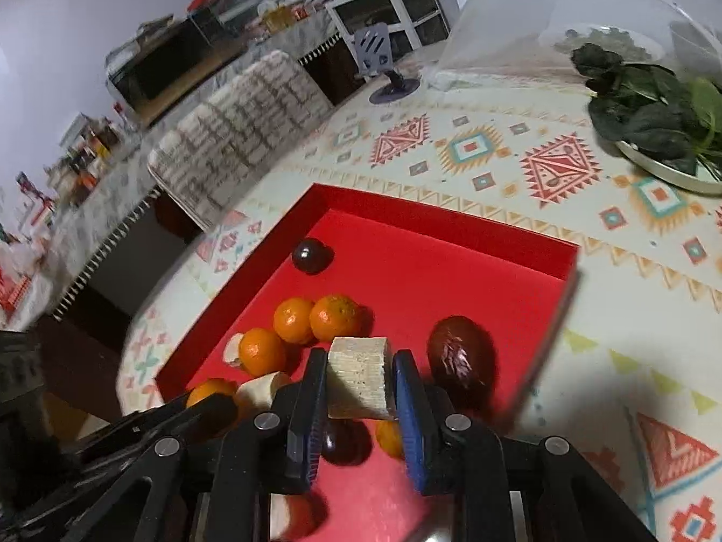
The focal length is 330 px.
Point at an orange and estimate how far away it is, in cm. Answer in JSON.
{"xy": [291, 322], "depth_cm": 21.6}
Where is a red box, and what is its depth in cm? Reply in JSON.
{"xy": [416, 263], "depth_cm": 23.2}
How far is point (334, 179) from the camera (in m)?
0.357
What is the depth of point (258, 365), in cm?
20.4
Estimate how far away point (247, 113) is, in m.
0.593
